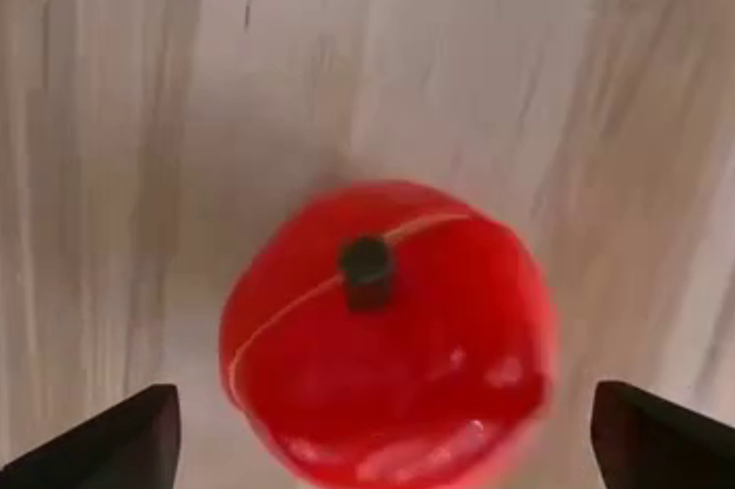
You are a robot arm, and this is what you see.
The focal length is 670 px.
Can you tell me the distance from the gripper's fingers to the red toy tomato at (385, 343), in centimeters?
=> Roughly 1.7 centimeters.
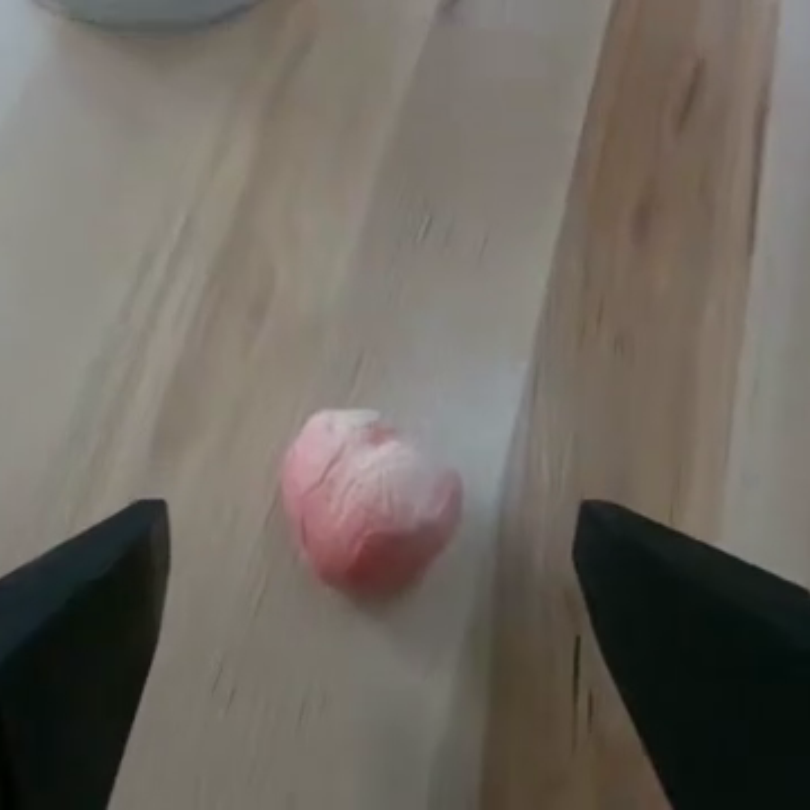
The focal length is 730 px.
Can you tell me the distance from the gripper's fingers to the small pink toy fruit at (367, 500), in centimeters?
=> Roughly 0.9 centimeters.
